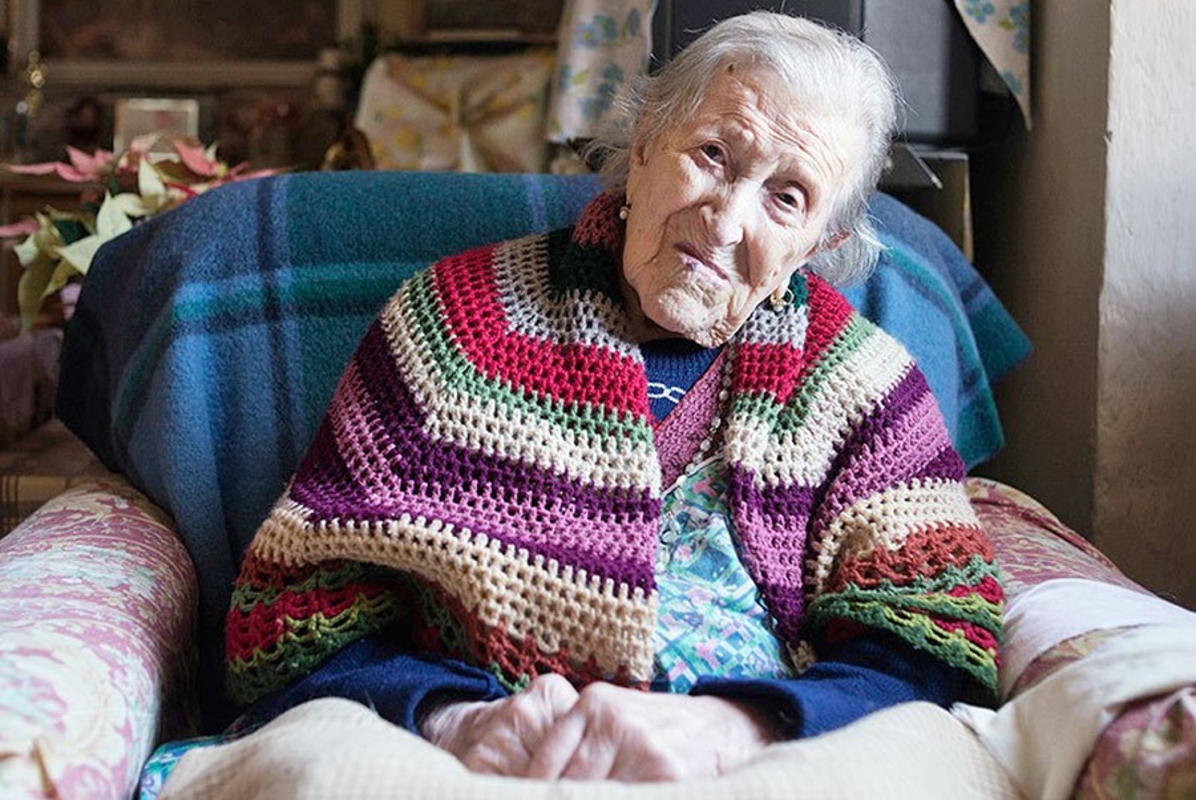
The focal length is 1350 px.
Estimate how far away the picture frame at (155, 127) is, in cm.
420.7
